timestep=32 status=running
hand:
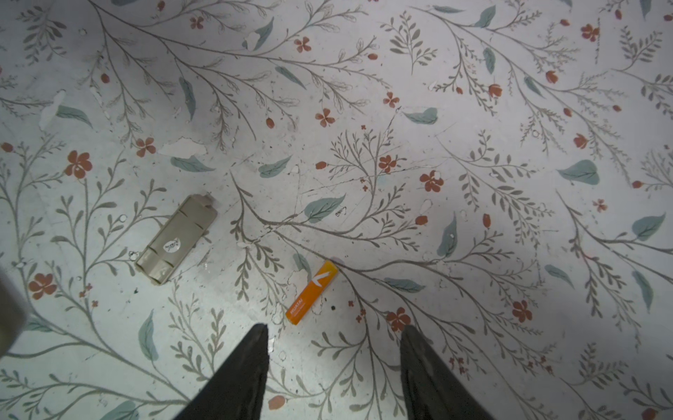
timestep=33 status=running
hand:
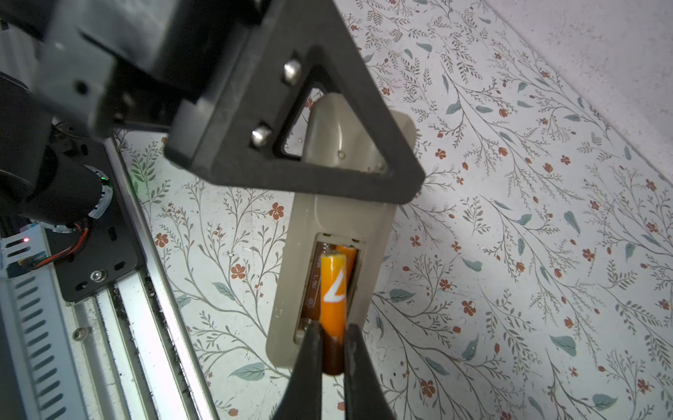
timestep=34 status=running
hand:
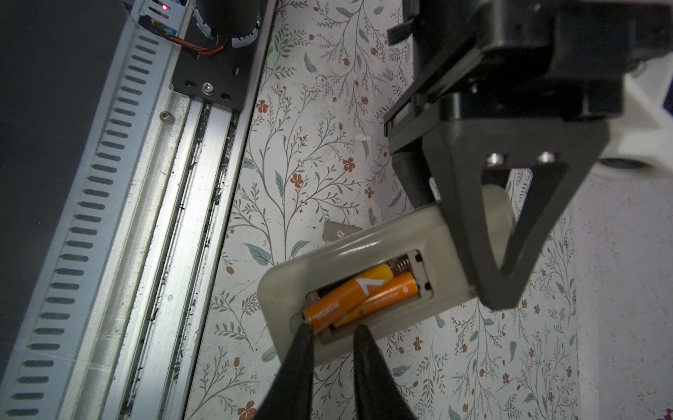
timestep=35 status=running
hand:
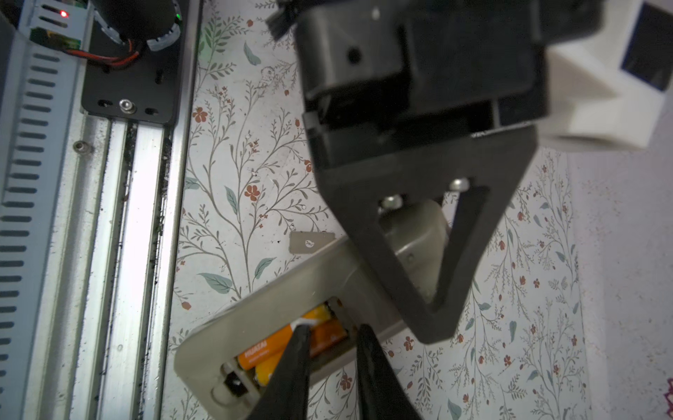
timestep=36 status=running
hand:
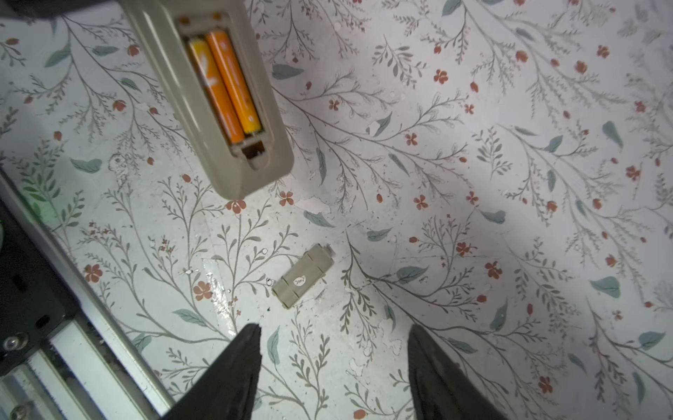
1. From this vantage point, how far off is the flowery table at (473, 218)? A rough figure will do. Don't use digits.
twenty-four centimetres
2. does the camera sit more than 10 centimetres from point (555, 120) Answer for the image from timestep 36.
yep
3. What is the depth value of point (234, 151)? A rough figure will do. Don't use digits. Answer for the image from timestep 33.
seven centimetres
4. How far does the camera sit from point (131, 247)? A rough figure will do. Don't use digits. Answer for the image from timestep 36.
twenty-one centimetres
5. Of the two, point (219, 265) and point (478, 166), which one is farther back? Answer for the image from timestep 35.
point (219, 265)
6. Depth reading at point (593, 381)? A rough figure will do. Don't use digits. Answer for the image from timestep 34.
forty-nine centimetres
